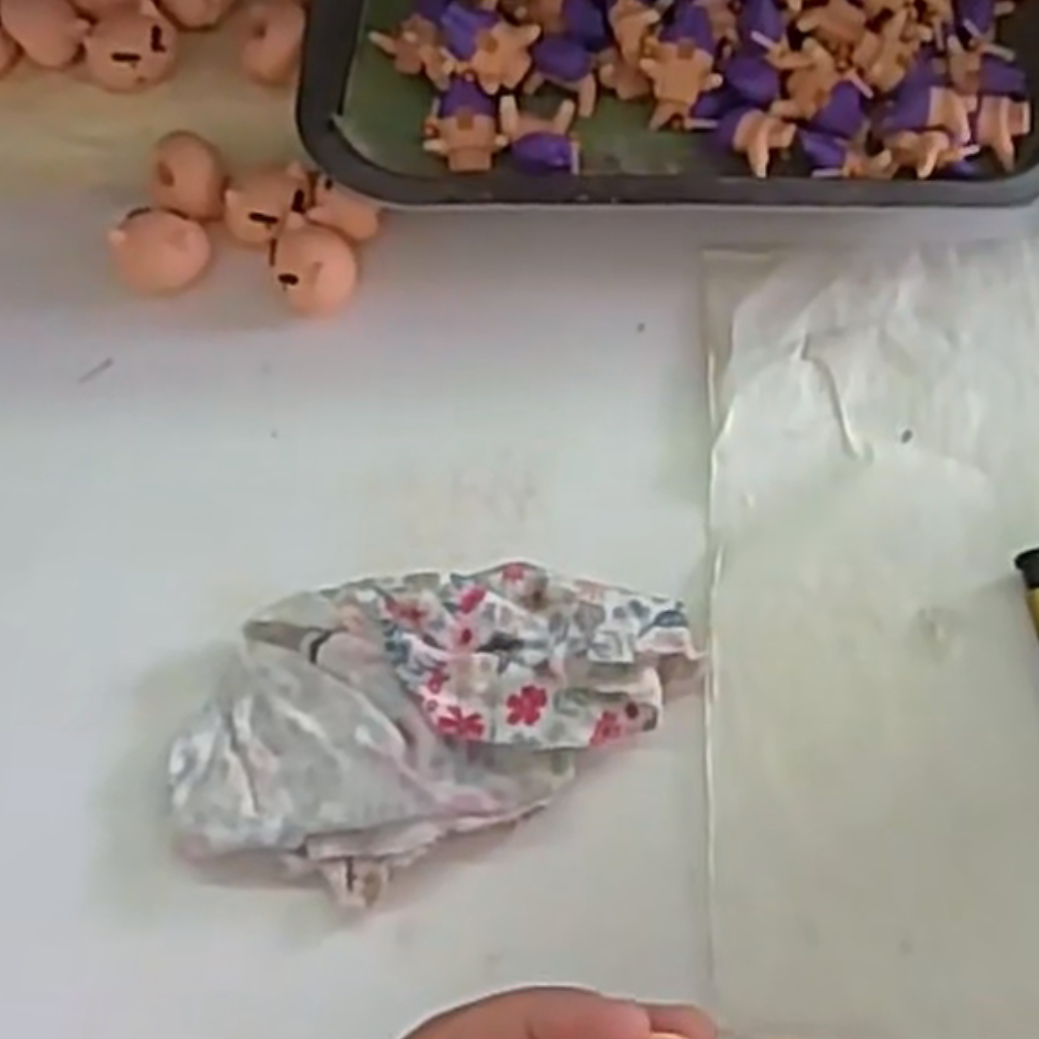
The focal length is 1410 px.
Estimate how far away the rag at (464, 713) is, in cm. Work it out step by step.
Opposite edges: (188, 858), (658, 598)
Real size ≈ 14.5 cm
Apparent size = √((658 − 188)² + (858 − 598)²) = 537 px
Depth = focal length × real size / apparent size = 1410 × 14.5 / 537 = 38.1 cm
